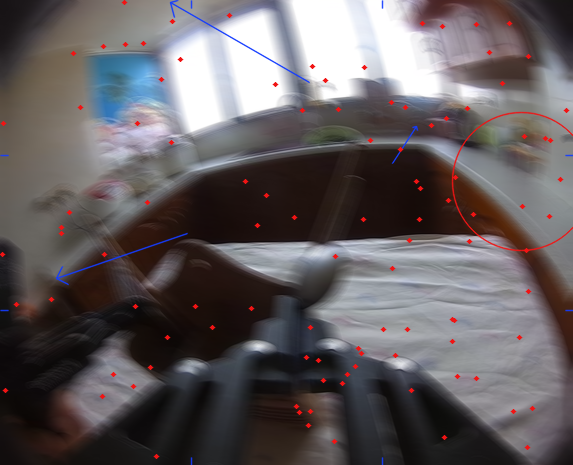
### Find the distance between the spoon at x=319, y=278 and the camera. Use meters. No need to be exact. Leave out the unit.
0.10

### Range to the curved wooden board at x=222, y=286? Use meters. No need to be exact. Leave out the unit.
0.14

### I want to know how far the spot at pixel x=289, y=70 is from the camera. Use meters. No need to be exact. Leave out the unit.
1.43

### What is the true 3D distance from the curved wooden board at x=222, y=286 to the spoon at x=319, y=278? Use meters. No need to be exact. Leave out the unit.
0.07

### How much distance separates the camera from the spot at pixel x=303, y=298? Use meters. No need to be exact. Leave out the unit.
0.11

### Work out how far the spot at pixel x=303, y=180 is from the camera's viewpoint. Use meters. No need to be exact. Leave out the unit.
1.22

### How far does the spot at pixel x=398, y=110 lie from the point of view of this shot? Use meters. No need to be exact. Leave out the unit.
1.14

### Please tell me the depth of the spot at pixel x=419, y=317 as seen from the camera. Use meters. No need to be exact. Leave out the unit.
0.24

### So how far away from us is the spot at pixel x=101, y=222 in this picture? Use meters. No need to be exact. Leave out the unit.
0.91

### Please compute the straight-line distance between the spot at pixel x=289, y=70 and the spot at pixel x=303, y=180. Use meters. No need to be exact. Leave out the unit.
1.14

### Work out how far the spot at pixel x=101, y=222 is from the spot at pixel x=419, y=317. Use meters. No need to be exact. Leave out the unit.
1.42

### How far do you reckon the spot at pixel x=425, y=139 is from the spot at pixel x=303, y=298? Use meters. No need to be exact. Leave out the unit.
1.39

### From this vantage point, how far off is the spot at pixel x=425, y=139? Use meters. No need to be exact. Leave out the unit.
1.03

